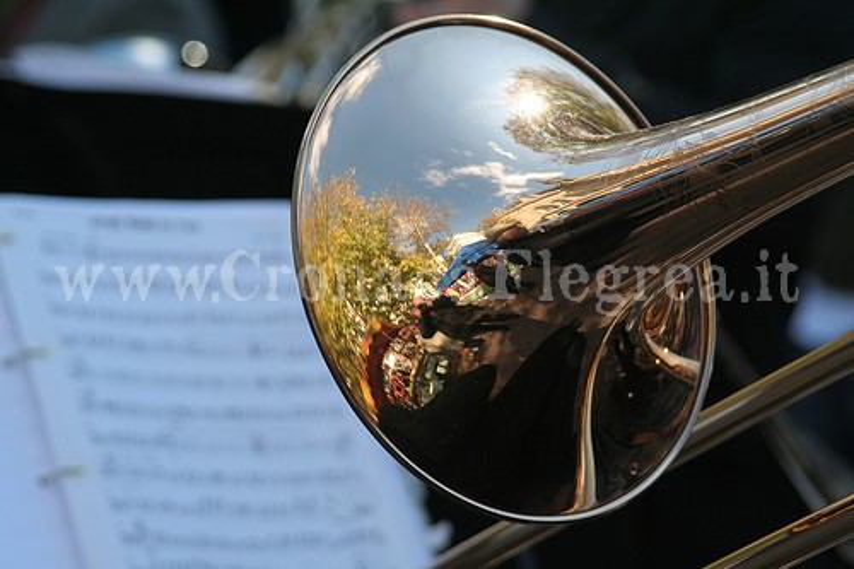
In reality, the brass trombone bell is twenty-one centimetres wide.
